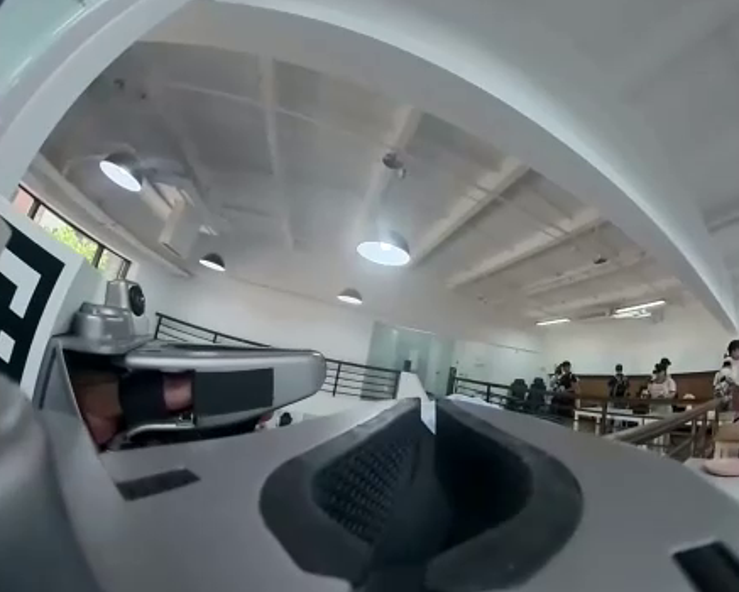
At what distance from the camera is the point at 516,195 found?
3083 mm

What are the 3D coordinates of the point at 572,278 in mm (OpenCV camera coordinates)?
(4258, -316, 4308)

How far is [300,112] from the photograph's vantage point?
8.784ft

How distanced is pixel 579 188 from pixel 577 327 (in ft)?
21.95

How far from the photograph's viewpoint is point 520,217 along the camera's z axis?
3.51 meters

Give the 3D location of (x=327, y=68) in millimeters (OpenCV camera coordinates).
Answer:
(-202, -818, 754)

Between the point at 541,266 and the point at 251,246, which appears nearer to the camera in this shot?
the point at 541,266

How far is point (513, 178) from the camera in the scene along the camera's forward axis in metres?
2.67

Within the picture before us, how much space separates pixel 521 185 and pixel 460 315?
4492 millimetres

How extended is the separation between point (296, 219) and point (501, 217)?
154.84 inches

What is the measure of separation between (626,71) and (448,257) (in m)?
4.79

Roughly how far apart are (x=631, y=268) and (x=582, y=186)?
4618 mm

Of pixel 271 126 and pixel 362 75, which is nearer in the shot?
pixel 362 75

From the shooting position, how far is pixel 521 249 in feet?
13.82

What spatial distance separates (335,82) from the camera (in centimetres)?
219.6

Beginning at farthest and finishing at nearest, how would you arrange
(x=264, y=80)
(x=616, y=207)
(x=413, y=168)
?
(x=413, y=168) → (x=264, y=80) → (x=616, y=207)

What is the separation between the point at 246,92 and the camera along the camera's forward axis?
8.012 ft

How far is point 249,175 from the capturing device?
13.152ft

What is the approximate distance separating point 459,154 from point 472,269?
349.7cm

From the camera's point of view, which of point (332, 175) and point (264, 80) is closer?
point (264, 80)

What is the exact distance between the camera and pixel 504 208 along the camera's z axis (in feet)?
11.25

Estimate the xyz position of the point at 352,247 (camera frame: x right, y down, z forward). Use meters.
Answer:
(-0.411, -1.110, 5.958)

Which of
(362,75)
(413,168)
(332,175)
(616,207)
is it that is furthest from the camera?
(332,175)
